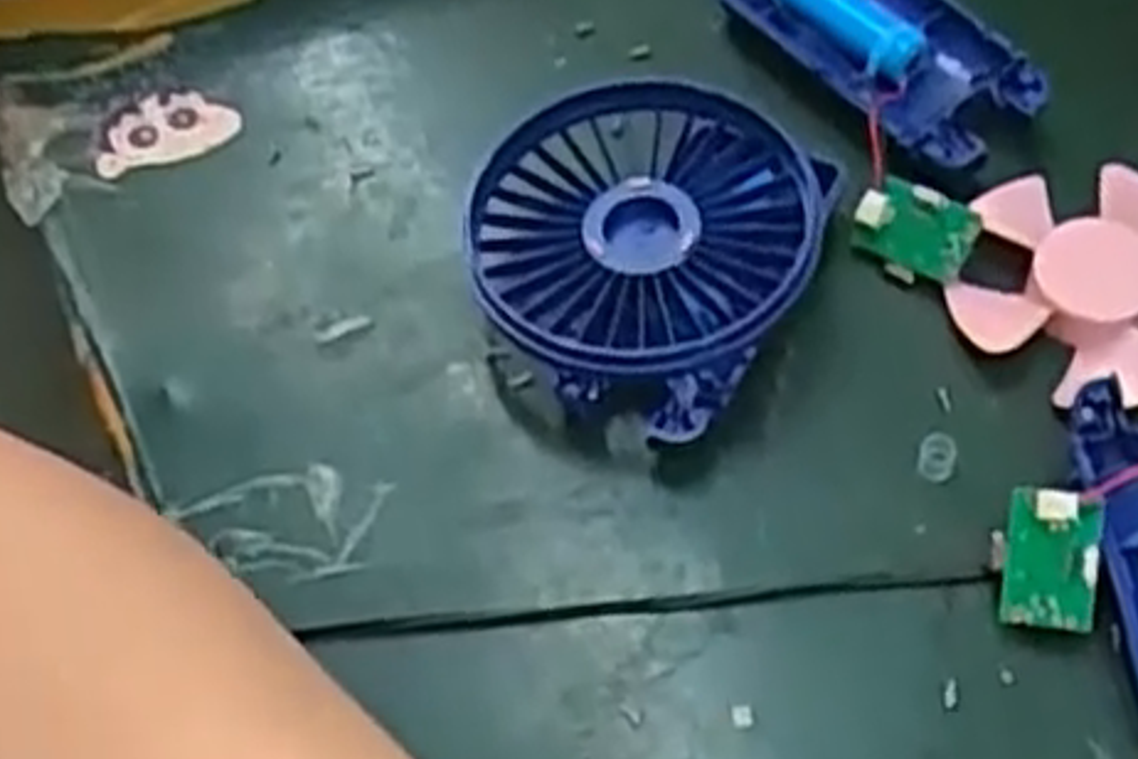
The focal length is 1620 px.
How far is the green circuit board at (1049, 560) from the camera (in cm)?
36.6
